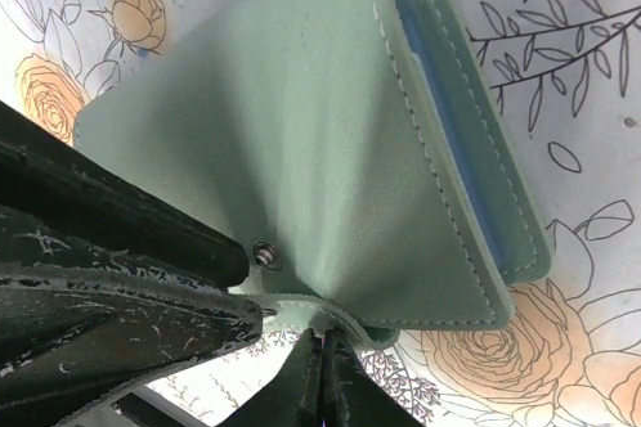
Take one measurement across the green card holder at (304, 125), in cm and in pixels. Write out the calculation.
Actual span ≈ 7.7 cm
Opposite edges: (224, 10), (447, 328)
Apparent span = √((447 − 224)² + (328 − 10)²) = 388 px
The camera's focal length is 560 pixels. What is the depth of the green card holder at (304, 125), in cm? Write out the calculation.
Distance = focal length × actual span ÷ apparent span = 560 × 7.7 ÷ 388 = 11.1 cm
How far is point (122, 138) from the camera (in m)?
0.14
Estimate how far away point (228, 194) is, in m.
0.13
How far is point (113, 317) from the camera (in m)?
0.10
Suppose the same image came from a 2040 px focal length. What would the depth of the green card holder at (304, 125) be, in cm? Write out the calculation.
Distance = focal length × actual span ÷ apparent span = 2040 × 7.7 ÷ 388 = 40.5 cm
